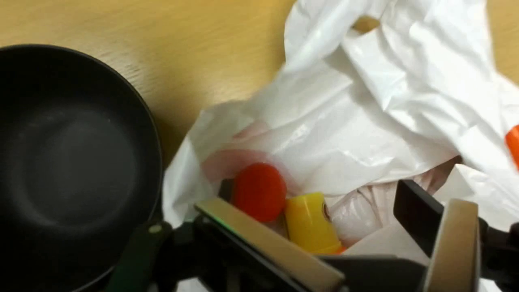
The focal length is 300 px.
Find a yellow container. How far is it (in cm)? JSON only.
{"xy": [312, 234], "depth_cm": 24.7}
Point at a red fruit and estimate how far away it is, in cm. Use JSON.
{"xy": [260, 187], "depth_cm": 24.5}
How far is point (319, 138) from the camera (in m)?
0.273
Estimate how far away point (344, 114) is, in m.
0.274
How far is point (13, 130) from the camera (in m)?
0.254
